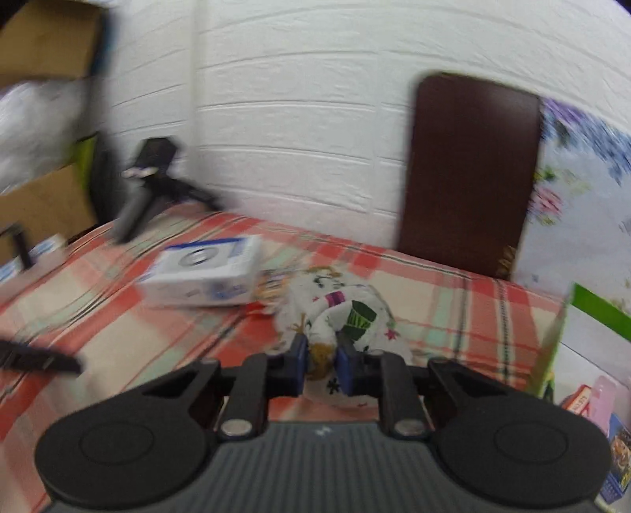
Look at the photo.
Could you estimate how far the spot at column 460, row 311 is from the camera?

In this image, the depth of the spot at column 460, row 311 is roughly 282 mm.

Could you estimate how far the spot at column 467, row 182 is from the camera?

In this image, the depth of the spot at column 467, row 182 is roughly 321 mm.

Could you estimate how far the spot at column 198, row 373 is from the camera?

In this image, the depth of the spot at column 198, row 373 is roughly 78 mm.

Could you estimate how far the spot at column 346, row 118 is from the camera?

In this image, the depth of the spot at column 346, row 118 is roughly 363 mm.

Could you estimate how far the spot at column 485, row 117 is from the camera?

In this image, the depth of the spot at column 485, row 117 is roughly 274 mm.

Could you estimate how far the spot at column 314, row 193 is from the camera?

In this image, the depth of the spot at column 314, row 193 is roughly 437 mm.

